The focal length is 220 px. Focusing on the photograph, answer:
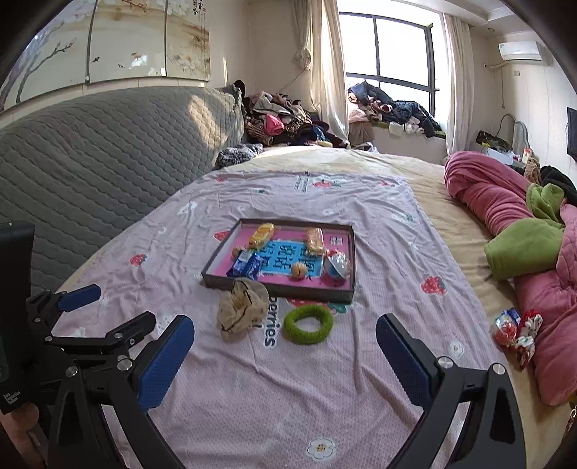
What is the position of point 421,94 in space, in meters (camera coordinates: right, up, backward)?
(2.078, 2.433, -2.275)

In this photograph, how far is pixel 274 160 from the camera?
1.312 meters

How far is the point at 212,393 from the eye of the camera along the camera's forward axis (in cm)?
24.7

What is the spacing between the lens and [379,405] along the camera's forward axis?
0.221 metres

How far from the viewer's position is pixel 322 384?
0.845ft

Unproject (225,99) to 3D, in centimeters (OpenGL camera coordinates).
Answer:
(-47.5, 120.2, -138.8)

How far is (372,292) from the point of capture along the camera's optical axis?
40.1cm

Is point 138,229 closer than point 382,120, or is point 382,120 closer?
point 138,229

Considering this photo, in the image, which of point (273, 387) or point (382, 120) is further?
point (382, 120)

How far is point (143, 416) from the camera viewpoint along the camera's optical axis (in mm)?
42

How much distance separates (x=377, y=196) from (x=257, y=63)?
2.646m

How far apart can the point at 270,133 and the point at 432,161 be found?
86.23 inches

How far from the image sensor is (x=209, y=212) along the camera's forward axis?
0.701 m

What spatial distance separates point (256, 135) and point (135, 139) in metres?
1.193

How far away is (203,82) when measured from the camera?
132.8 centimetres

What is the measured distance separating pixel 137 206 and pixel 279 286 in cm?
73.1

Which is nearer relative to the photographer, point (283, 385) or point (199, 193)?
point (283, 385)
